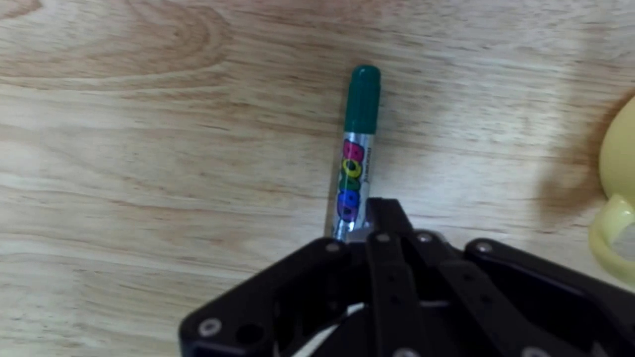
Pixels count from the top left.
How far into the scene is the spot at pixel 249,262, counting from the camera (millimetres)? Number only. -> 213
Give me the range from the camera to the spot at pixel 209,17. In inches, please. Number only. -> 7
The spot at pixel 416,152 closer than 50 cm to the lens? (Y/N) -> Y
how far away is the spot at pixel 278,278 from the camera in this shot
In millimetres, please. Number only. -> 104
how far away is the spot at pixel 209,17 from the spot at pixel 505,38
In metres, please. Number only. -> 0.15
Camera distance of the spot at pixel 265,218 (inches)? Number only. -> 8
